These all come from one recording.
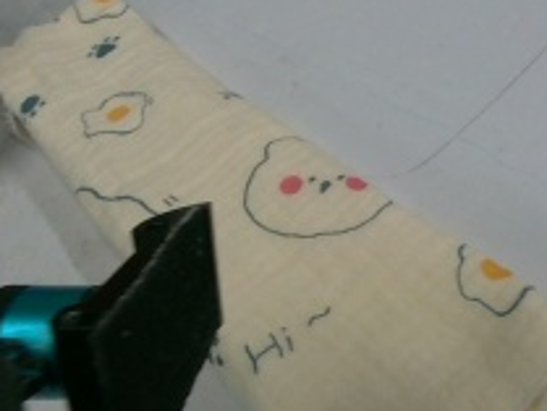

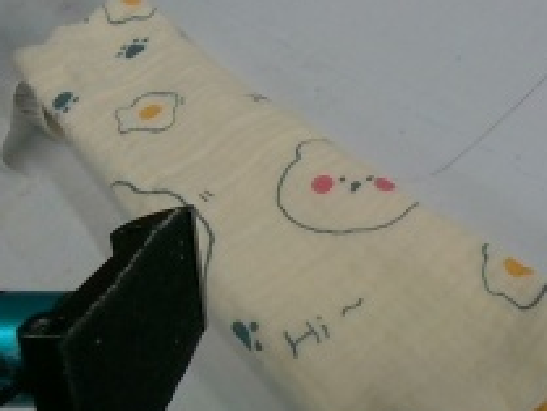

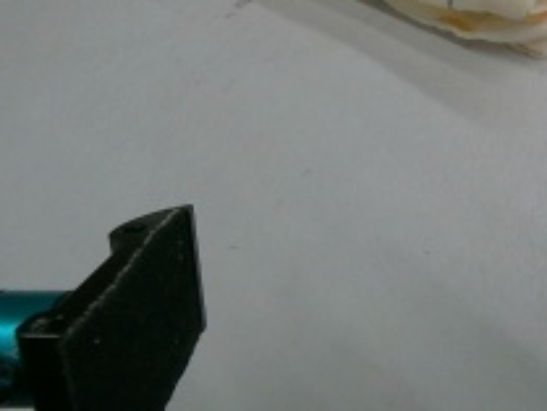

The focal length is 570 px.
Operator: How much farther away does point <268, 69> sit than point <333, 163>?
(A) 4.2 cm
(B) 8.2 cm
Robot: A
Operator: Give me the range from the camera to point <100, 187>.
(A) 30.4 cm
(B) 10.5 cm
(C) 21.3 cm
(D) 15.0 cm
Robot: C
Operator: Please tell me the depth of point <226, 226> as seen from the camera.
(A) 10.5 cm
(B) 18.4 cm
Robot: B
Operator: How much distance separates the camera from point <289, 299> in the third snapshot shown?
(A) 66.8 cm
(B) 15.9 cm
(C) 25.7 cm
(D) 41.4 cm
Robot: B
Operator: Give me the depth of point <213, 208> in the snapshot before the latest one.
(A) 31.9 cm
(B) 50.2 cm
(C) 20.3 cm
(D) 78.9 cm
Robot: C
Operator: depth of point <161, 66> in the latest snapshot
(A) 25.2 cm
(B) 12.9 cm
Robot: A
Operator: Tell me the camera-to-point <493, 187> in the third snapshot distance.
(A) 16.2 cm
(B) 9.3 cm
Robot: A
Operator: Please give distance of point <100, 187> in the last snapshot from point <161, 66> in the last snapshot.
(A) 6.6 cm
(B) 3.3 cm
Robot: A
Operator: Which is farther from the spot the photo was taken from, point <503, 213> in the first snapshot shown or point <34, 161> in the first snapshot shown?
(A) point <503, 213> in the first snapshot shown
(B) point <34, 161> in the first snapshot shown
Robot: B
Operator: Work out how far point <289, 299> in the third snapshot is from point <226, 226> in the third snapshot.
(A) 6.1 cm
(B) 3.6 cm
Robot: B
